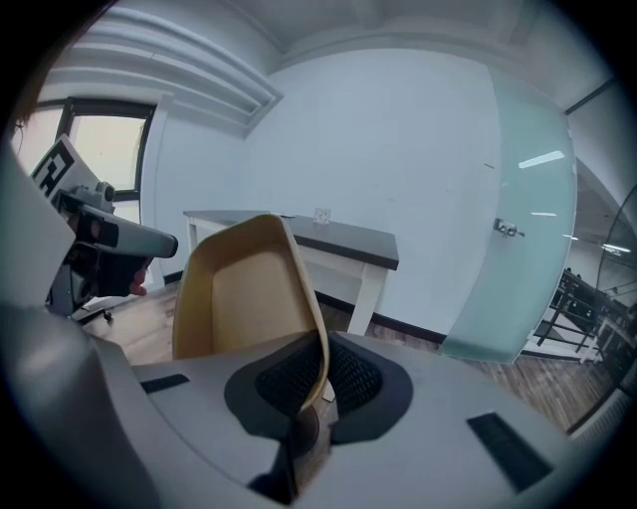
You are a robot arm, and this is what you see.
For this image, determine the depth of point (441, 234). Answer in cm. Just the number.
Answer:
94.0
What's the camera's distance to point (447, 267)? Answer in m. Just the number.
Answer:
0.957
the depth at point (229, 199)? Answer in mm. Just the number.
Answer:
1693
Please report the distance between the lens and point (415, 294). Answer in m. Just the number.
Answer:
1.104
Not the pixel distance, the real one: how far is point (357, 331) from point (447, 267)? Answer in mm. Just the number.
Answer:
1010
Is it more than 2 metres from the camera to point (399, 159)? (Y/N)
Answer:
N
